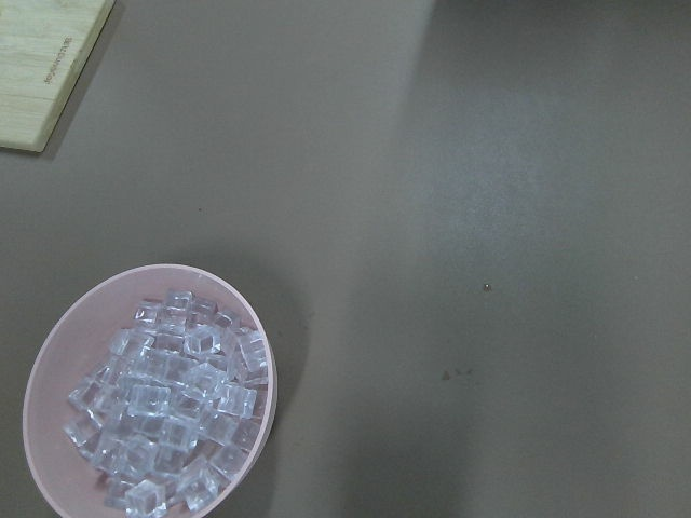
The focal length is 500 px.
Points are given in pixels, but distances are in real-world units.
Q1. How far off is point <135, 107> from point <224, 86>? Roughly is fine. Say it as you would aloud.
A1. Eleven centimetres.

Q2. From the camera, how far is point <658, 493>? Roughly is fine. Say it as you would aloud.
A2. Thirty-eight centimetres.

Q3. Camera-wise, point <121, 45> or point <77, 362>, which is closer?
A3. Point <77, 362>.

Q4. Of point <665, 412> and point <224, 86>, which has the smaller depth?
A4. Point <665, 412>.

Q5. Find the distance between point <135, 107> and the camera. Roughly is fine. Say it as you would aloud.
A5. Sixty centimetres.

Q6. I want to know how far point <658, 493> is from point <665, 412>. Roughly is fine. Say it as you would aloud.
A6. Six centimetres.

